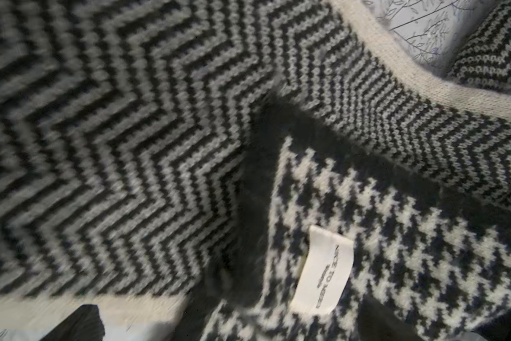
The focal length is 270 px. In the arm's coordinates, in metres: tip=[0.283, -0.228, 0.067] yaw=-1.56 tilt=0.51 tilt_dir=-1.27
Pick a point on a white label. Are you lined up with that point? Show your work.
White label: at (321, 273)
Spot straight below the gripper: (173, 229)
Gap right in the image ~ 0.082 m
Gap up in the image ~ -0.036 m
Image right, in the arm's axes = (cos(yaw), sin(yaw)) = (cos(-1.56), sin(-1.56)) = (0.011, -1.000)
Image up, in the arm's axes = (-sin(yaw), cos(yaw)) = (1.000, 0.011)
Move = gap right * image right + gap up * image up = 0.082 * (0.011, -1.000) + (-0.036) * (1.000, 0.011) = (-0.035, -0.082) m
Target = tip + move = (0.283, -0.228) + (-0.035, -0.082) = (0.248, -0.310) m
Length of the move = sqrt((-0.035)**2 + (-0.082)**2) = 0.089 m
Lined up (within 0.02 m)? 0.089 >= 0.02, so no
